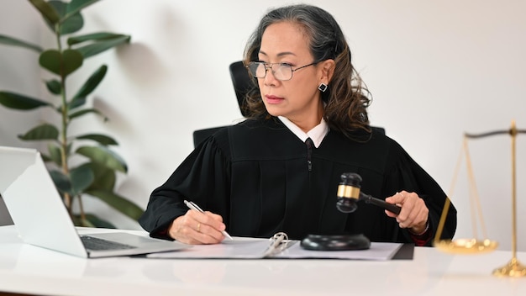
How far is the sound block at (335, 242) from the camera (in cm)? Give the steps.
Edges: (300, 243), (370, 242)
True size ~ 12.1 cm
Apparent size = sqrt((370 - 300)**2 + (243 - 242)**2) = 70 px
Focal length ~ 1060 px
Distance from the camera = focal length * true size / apparent size = 1060 * 12.1 / 70 = 183.2 cm
